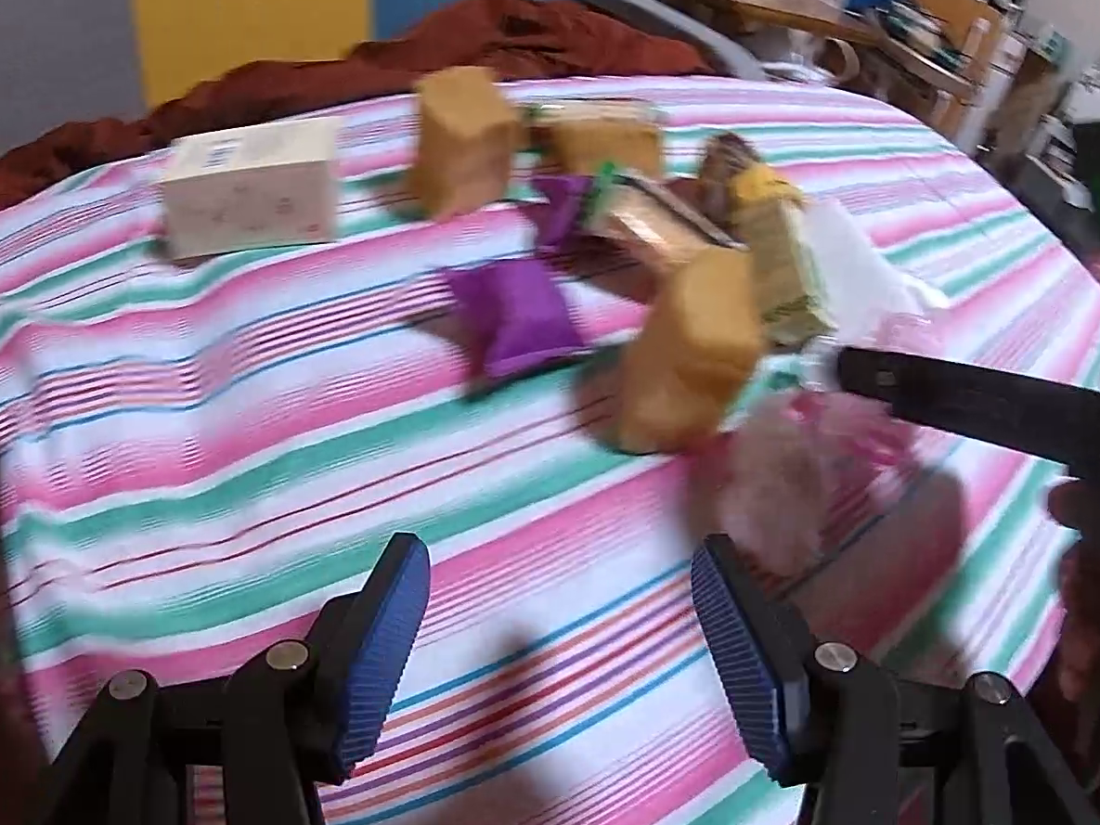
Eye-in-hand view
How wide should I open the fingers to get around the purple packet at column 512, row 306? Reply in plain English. 3.9 cm, roughly.
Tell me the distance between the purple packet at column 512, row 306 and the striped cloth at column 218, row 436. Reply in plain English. I'd say 13.1 cm.
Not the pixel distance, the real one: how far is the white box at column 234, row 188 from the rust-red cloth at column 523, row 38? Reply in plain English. They're about 47.2 cm apart.
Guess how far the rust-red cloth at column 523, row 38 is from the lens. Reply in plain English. Its depth is about 57.2 cm.
